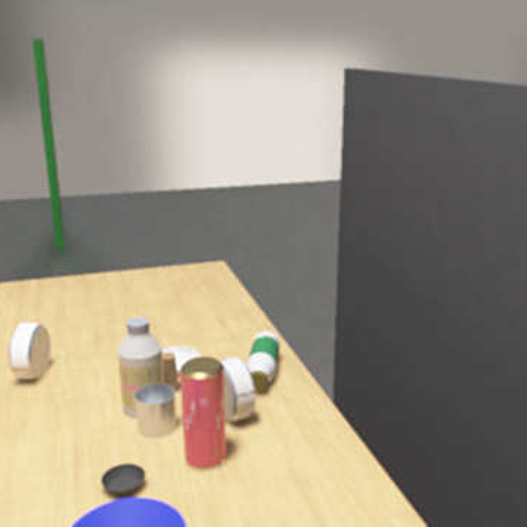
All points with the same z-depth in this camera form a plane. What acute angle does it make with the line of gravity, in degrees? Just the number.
19
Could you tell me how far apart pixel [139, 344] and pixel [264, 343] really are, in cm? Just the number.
22.5
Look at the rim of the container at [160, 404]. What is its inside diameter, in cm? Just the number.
5.2
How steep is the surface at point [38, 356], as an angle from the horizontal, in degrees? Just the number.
90
